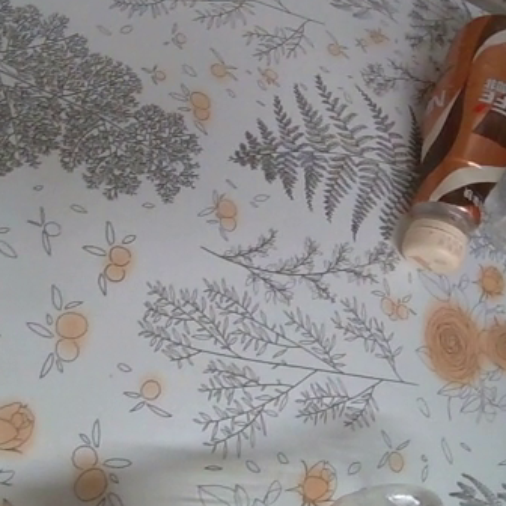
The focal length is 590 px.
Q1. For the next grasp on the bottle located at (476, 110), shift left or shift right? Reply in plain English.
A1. Relative to my fingers, the bottle located at (476, 110) is on my right.

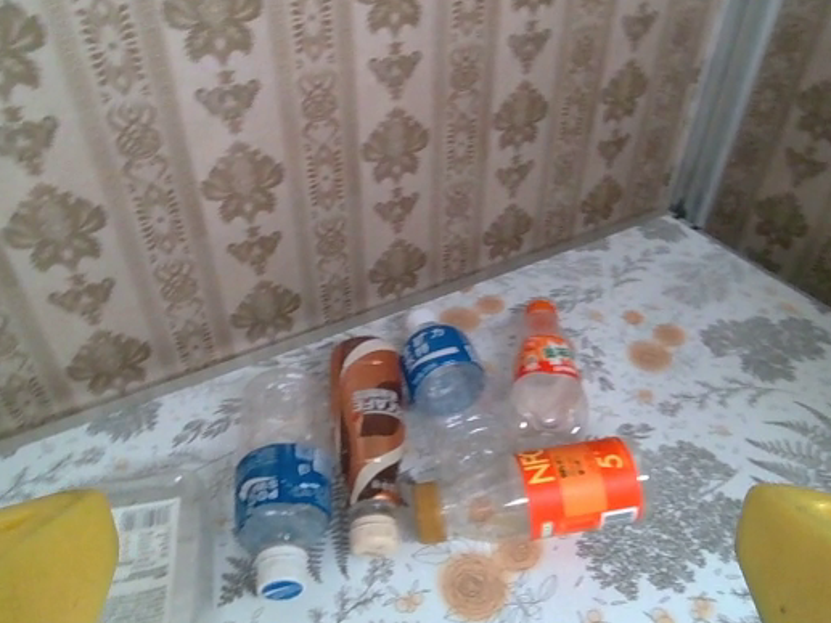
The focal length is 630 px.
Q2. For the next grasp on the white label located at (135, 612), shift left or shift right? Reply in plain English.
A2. Relative to my fingers, the white label located at (135, 612) is on my left.

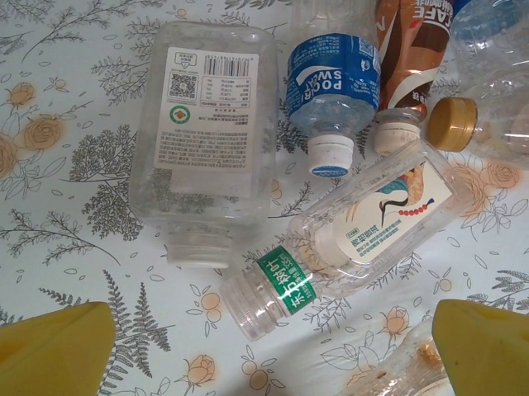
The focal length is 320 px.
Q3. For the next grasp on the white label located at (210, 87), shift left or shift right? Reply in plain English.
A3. Relative to my fingers, the white label located at (210, 87) is on my left.

